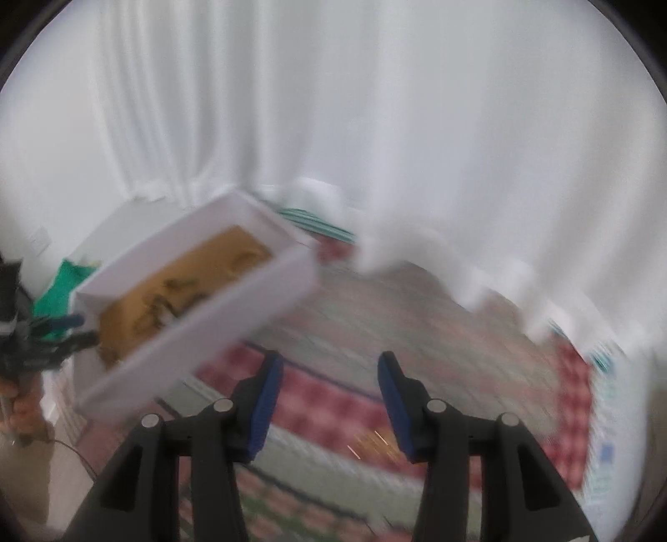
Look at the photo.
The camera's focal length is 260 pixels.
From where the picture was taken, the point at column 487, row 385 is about 31.1 centimetres away.
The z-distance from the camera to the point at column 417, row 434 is 6.8 centimetres.
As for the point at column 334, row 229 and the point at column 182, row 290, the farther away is the point at column 334, row 229.
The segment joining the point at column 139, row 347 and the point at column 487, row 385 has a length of 59.6 centimetres.
